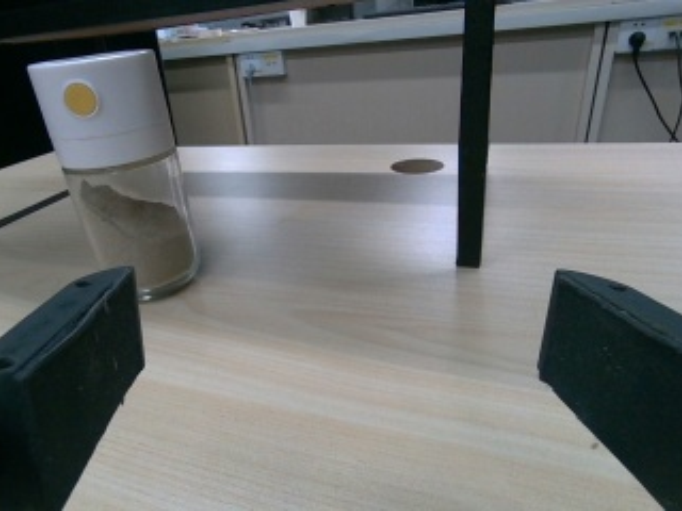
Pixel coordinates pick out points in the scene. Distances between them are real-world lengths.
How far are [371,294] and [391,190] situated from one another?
228 millimetres

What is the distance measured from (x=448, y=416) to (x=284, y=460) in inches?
3.18

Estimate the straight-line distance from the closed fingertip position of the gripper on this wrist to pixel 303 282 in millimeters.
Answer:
240

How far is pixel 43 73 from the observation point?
0.841 feet

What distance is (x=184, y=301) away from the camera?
13.06 inches

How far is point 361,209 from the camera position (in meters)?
0.48

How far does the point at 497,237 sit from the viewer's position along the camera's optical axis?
0.41 meters

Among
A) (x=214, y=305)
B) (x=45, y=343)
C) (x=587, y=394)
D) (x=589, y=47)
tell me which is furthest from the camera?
(x=589, y=47)

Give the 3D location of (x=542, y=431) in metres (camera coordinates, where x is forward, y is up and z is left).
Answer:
(0.218, -0.079, -0.090)

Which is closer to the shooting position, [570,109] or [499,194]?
[499,194]

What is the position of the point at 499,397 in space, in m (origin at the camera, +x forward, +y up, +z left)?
(0.238, -0.070, -0.078)

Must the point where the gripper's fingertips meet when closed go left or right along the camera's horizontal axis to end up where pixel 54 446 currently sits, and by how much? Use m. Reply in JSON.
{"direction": "left", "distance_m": 0.038}

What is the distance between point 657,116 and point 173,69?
1499 mm

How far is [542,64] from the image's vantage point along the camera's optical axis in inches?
50.47

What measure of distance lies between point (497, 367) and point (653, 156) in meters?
0.47

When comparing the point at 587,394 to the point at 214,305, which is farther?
the point at 214,305

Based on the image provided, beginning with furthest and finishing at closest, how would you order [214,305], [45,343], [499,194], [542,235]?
1. [499,194]
2. [542,235]
3. [214,305]
4. [45,343]

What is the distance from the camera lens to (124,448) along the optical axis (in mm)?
212

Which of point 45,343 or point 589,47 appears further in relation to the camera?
point 589,47

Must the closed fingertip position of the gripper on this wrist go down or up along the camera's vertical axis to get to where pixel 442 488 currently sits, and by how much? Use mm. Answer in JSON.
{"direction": "down", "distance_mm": 88}

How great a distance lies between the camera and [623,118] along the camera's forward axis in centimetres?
129.7

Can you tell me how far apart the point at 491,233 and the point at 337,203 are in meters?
0.17

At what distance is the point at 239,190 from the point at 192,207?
6.7 cm

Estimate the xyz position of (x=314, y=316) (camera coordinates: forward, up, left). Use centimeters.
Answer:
(30.8, -4.0, 1.8)

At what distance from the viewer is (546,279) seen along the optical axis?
0.34 m

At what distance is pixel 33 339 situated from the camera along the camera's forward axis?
0.205ft

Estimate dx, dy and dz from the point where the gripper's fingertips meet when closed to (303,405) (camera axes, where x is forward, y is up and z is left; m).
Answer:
(0.123, -0.070, 0.017)
